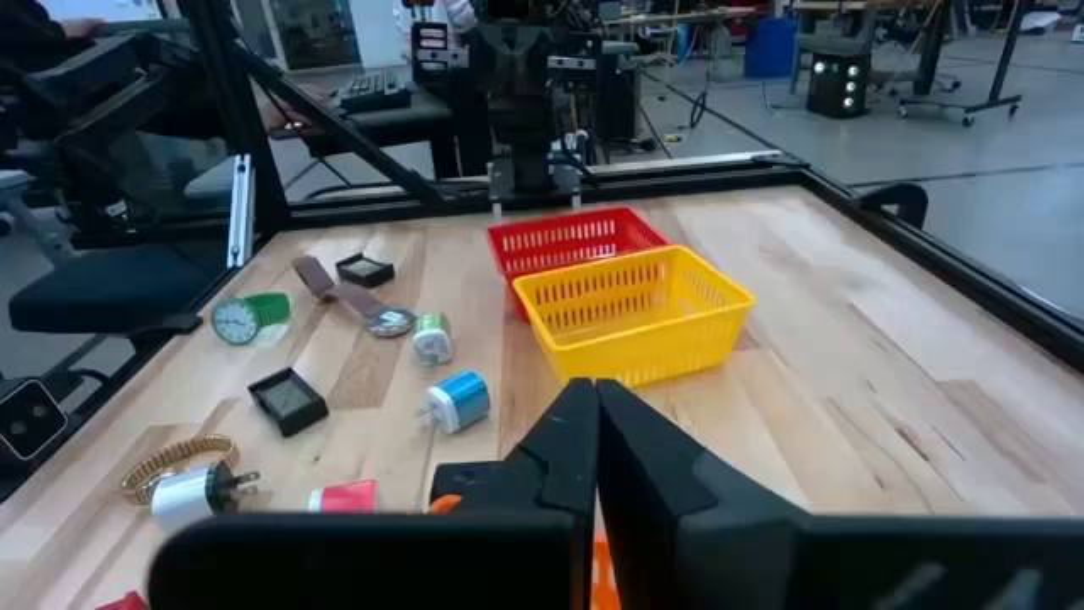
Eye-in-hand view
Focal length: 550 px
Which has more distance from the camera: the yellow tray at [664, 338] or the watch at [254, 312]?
watch

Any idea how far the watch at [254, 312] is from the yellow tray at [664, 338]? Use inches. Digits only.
14.4

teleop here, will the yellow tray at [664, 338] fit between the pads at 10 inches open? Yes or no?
yes

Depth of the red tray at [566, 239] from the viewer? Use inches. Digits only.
22.3

